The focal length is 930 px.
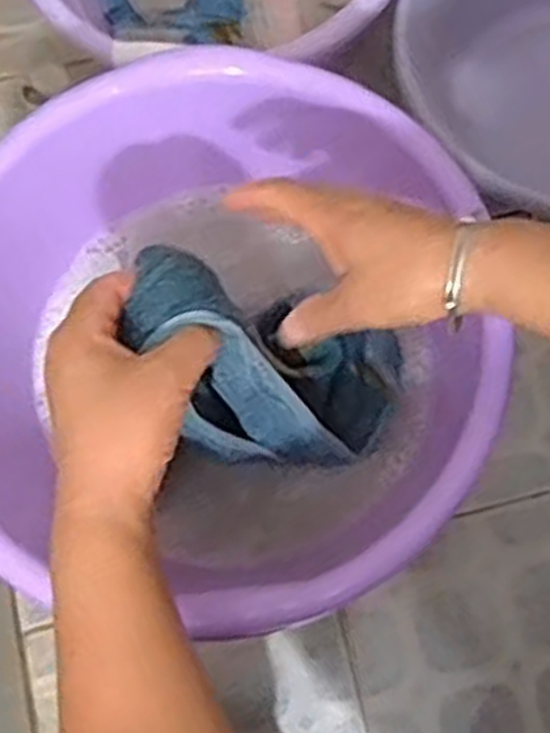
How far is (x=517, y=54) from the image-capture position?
39.93 inches

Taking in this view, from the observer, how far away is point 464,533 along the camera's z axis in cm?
89.3

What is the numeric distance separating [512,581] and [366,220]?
1.754 feet

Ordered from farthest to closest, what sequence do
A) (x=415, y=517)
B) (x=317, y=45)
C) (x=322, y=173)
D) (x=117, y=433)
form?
(x=317, y=45) > (x=322, y=173) > (x=415, y=517) > (x=117, y=433)

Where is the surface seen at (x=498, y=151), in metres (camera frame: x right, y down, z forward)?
(0.262, -0.253, 1.069)

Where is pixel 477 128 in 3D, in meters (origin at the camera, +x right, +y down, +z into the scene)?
(0.235, -0.276, 1.060)

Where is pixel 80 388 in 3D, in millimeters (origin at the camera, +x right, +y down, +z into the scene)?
(-85, 10, 430)

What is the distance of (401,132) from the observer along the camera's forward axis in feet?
1.961

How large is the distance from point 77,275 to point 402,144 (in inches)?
10.16

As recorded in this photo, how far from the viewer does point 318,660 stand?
0.882m

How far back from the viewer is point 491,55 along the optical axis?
3.355ft

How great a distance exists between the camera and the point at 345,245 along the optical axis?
46.5cm

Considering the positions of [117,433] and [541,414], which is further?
[541,414]

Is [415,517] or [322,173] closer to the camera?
[415,517]

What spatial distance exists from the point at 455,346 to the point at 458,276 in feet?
0.706

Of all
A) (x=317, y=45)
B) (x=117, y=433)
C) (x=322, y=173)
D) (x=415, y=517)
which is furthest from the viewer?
(x=317, y=45)

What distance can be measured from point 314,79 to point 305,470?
26.5 centimetres

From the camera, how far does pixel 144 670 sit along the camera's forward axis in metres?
0.384

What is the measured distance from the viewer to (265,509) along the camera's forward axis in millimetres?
659

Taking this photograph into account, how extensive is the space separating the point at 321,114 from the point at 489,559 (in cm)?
47.6

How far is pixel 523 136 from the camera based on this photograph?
1.062 metres

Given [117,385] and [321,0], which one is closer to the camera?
[117,385]

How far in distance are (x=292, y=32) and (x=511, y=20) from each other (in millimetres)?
242
